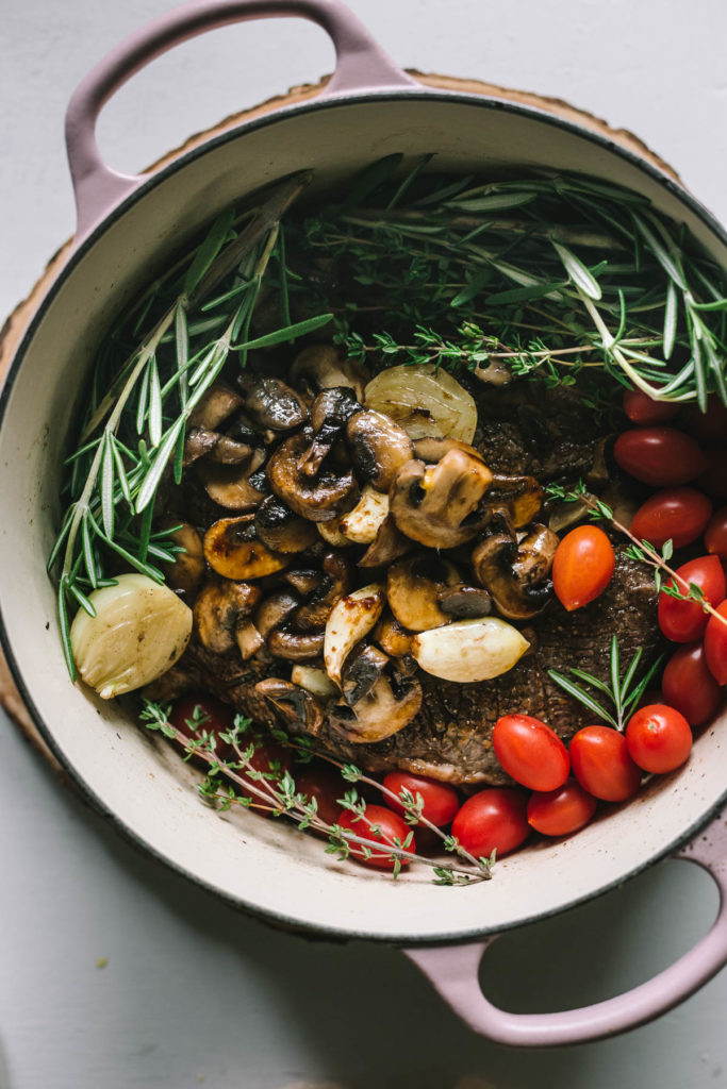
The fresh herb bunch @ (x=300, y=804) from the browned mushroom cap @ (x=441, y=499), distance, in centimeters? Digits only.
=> 10.9
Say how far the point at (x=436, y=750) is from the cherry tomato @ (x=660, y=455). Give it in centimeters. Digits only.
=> 12.2
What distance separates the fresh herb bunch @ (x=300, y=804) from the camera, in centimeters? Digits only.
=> 38.6
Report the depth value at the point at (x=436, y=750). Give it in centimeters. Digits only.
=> 40.1
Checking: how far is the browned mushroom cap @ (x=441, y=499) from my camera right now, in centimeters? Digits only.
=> 37.4
